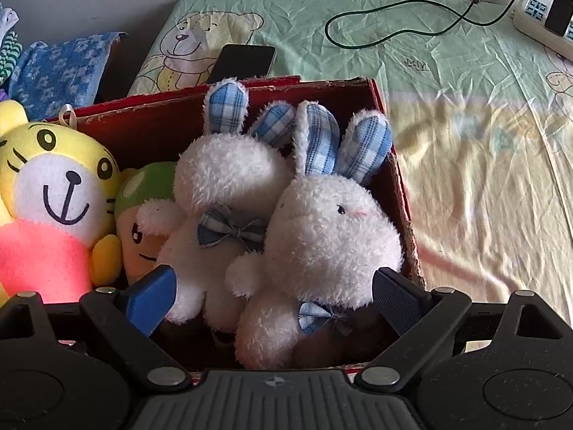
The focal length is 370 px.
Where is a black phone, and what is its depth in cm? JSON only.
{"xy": [243, 61], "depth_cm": 44.0}
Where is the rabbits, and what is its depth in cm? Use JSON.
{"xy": [333, 226], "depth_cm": 16.2}
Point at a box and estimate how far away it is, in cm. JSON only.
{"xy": [289, 86], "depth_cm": 25.0}
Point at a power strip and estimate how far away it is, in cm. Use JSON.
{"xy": [572, 49], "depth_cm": 40.2}
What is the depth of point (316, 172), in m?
0.20
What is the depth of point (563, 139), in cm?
35.0
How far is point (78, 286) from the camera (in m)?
0.21
